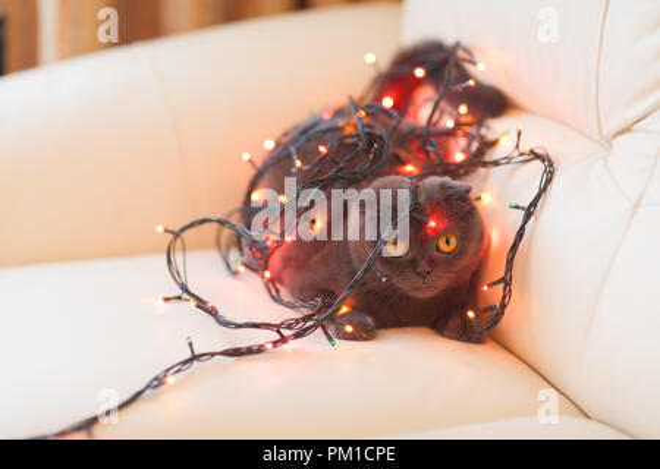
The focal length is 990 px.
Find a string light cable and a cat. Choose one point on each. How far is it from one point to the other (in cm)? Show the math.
String light cable: pixel (345, 163), depth ≈ 111.1 cm
Cat: pixel (437, 197), depth ≈ 102.6 cm
Difference in the image plane ≈ 10.3 cm
Depth difference = 111.1 − 102.6 = 8.5 cm
Straight-line distance = √(difference in the image plane² + depth difference²) = √(10.3² + 8.5²) = 13.4 cm
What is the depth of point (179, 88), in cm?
132.0
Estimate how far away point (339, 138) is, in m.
1.14
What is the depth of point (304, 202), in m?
1.10
